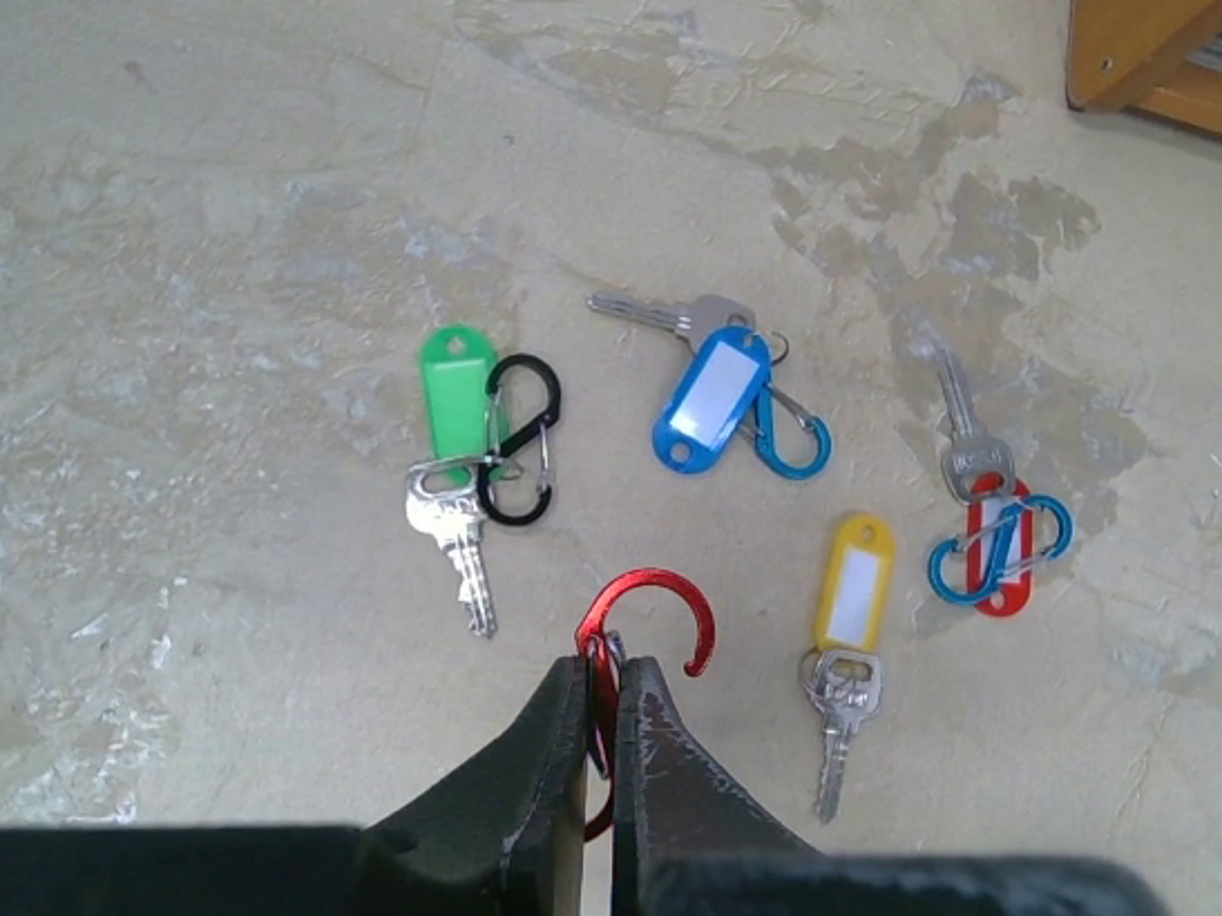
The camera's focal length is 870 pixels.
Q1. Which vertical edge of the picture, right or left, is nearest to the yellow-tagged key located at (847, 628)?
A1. right

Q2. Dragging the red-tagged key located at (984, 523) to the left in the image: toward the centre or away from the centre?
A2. toward the centre

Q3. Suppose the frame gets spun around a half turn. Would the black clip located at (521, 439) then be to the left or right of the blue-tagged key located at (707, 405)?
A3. right

